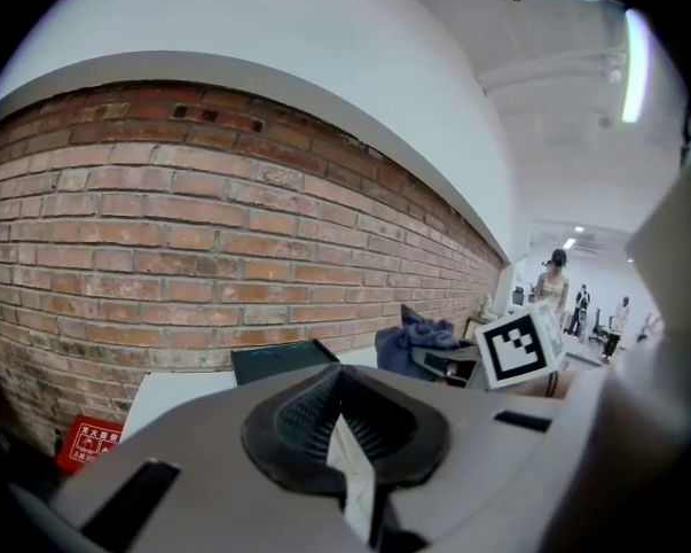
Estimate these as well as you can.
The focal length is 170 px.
How far back from the lens is the cloth located at 415,335? Give it in meters. Number only.
0.234
How far back from the lens is the black box located at 279,361? Give it in meters. Number only.
0.378
How far back from the lens is the spot at pixel 315,313? Give it in meters. Number only.
0.502
How far back from the lens is the spot at pixel 202,352? Give it in meters. Number only.
0.337
How far back from the lens is the spot at pixel 479,199? Give it in meters. Number only.
0.775
How far back from the lens is the spot at pixel 456,263? Give it in meters. Number only.
0.994
What's the spatial distance between the cloth located at 415,335 and the black box located at 279,361? Give it in meters. Number only.
0.323
what is distance between the spot at pixel 368,347 and the spot at pixel 315,313
Give it in meters. Number only.
0.295
